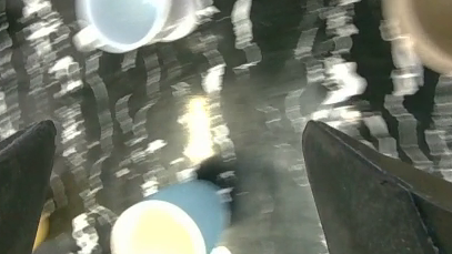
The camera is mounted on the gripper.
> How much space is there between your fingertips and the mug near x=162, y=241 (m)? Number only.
0.252
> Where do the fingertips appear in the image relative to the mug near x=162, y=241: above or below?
above
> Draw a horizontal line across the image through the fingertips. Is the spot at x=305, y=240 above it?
no
